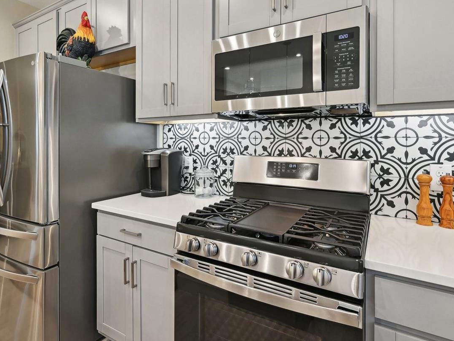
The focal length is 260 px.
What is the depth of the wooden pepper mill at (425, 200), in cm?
124.9
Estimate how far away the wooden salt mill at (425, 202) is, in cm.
124.9
